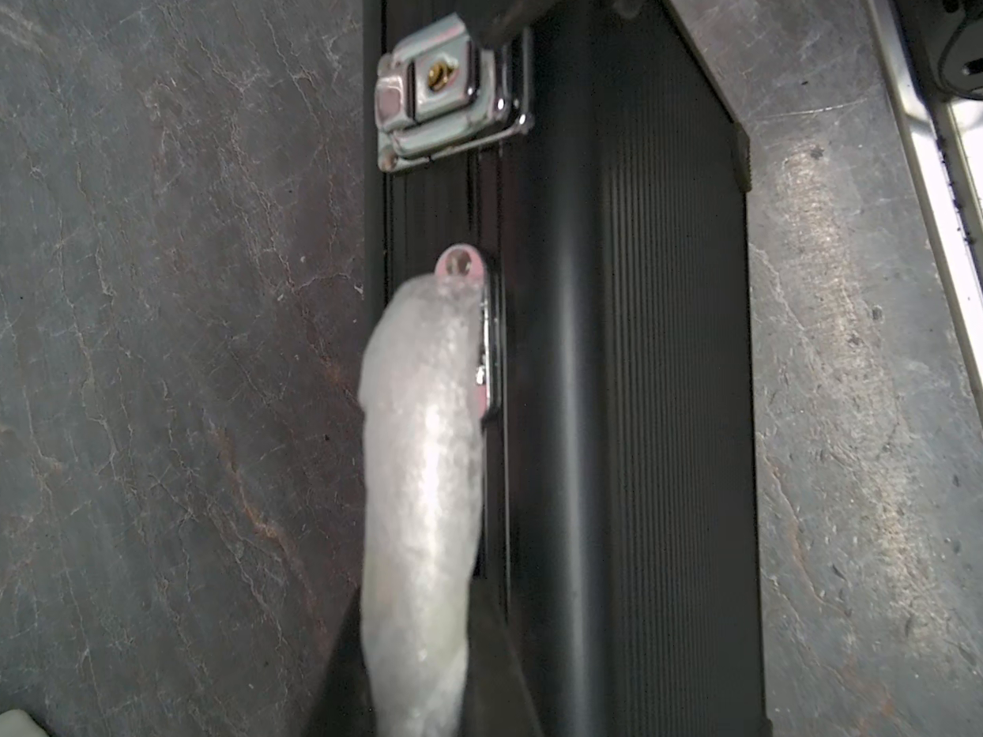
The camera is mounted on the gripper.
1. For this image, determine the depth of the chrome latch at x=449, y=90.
11.5 centimetres
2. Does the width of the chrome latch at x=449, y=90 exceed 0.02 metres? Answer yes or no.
yes
